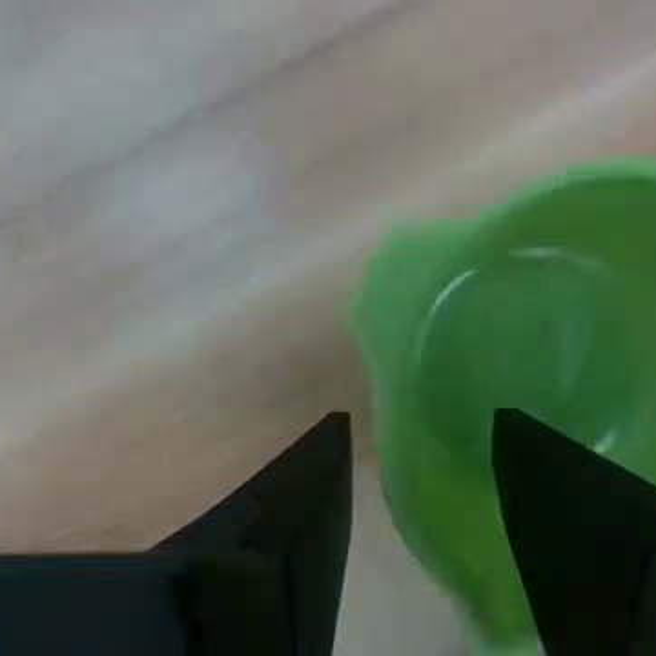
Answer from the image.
how much left or right till im lined up with the green measuring cup at column 636, row 347
Answer: 4.7cm right
The green measuring cup at column 636, row 347: how far in front of the fingers, along the direction the hand points?
Answer: 2.0cm
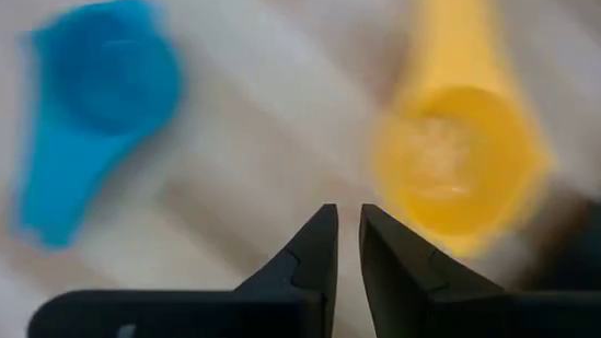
how much left or right till im lined up with the yellow cup at column 460, row 169
Answer: 7.7cm right
The yellow cup at column 460, row 169: how far in front of the fingers, along the direction the hand points?
Answer: 10.7cm
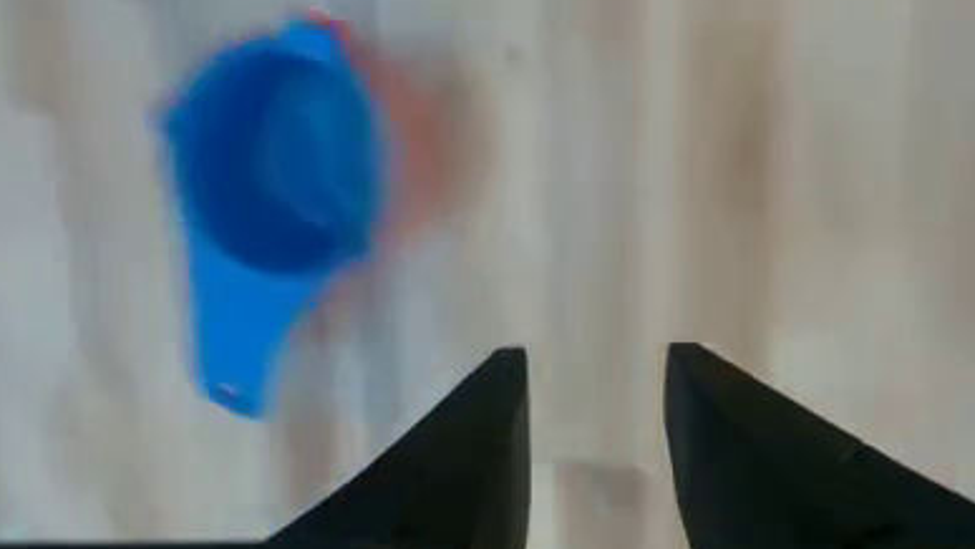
how much left or right till im lined up with the blue cup
Answer: 9.7cm left
The blue cup: how far in front of the fingers, along the direction the hand points?
Answer: 19.1cm
